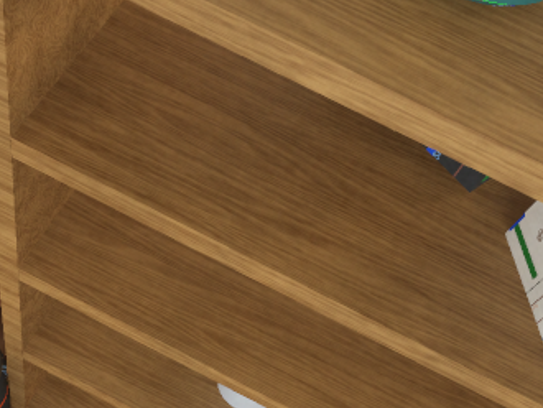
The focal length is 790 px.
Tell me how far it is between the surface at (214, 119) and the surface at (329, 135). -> 68 mm
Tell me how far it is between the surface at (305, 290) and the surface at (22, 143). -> 167 mm
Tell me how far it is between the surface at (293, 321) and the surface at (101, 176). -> 201 mm
